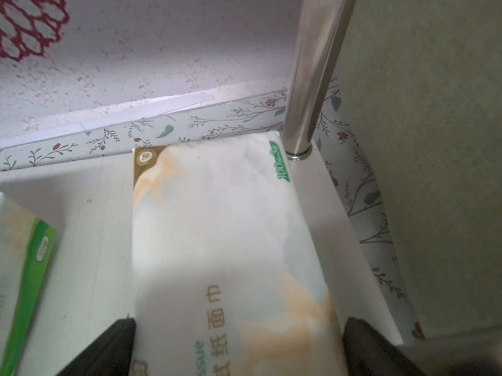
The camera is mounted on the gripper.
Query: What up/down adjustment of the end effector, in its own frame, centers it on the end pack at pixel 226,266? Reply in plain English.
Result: Jog 0.019 metres up.
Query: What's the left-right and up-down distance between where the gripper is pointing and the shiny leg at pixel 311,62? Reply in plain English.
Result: The offset is 0.043 metres to the right and 0.092 metres up.
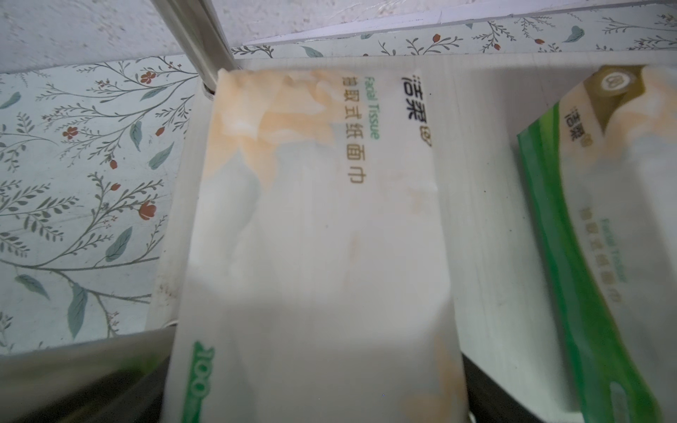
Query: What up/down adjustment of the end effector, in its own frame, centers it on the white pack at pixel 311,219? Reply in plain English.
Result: Jog 0.053 metres up.
